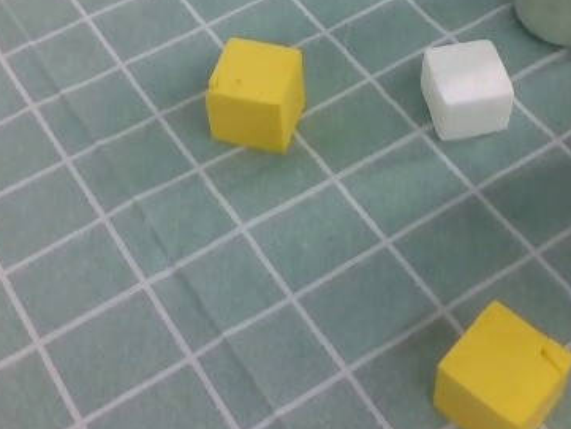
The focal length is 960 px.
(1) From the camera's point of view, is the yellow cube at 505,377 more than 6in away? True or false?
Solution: true
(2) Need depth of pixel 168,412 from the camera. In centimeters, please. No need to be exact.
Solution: Depth: 38cm.
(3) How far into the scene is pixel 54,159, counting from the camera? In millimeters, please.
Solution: I'd estimate 463mm.
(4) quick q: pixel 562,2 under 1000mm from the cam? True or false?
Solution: true
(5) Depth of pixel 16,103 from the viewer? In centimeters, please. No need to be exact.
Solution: 49cm or so.
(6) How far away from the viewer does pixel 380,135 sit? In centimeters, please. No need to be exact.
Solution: Somewhere near 46cm.
